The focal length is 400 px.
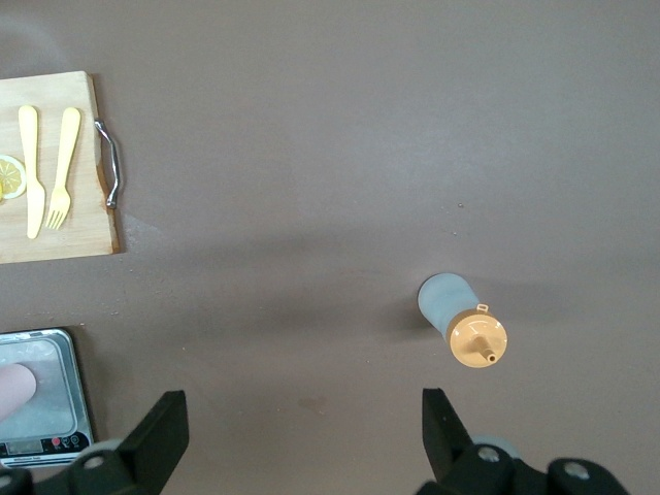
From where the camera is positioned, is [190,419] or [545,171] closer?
[545,171]

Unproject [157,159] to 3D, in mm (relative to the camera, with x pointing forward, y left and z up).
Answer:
(530, 234, 120)

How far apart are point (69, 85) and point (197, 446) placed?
0.53 meters

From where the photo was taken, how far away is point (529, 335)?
0.53 metres

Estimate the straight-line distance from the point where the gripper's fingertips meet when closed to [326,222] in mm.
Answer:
375

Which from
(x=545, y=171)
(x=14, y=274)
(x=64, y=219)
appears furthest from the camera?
(x=14, y=274)

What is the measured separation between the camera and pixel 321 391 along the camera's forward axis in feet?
1.83

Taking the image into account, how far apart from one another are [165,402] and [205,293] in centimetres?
43.0

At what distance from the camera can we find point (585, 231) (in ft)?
1.65

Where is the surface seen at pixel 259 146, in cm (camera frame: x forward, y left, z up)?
(51.9, 9.5, 13.3)

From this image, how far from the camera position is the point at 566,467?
0.314ft

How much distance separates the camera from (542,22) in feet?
1.56

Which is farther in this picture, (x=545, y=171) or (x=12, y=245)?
(x=12, y=245)

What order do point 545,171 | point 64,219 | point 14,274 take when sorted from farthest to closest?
point 14,274
point 64,219
point 545,171

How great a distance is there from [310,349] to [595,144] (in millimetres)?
449

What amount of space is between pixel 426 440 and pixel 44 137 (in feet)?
1.95

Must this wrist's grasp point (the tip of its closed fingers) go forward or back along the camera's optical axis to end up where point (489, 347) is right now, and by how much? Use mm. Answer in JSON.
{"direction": "forward", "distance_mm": 206}

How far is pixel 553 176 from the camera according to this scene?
1.634 ft

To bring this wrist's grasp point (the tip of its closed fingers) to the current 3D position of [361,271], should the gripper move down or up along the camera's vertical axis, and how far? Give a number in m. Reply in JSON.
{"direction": "up", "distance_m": 0.030}

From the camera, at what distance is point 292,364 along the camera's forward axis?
55.7cm

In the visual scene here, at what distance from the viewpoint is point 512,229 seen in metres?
0.51

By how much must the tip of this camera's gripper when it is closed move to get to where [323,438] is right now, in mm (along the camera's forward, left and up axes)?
(405, 2, -212)

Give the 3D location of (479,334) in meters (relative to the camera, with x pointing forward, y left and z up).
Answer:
(0.372, -0.137, -0.080)

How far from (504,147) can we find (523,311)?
21.4cm

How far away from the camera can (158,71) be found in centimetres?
51.5

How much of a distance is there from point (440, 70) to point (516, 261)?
26.0 centimetres
